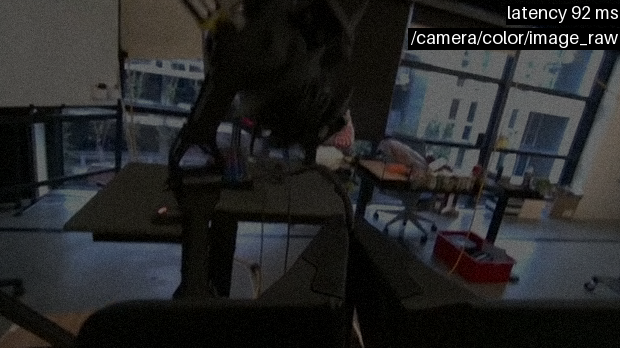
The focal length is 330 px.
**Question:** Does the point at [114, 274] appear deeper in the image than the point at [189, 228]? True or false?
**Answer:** True

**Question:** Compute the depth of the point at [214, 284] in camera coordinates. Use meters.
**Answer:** 0.98m

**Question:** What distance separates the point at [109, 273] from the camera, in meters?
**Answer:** 2.09m

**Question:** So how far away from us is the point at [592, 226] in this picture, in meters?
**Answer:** 4.42m

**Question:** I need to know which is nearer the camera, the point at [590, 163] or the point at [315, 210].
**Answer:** The point at [315, 210]

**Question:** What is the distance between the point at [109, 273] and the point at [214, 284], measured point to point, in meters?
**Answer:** 1.51m

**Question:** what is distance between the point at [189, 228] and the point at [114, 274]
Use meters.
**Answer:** 1.87m

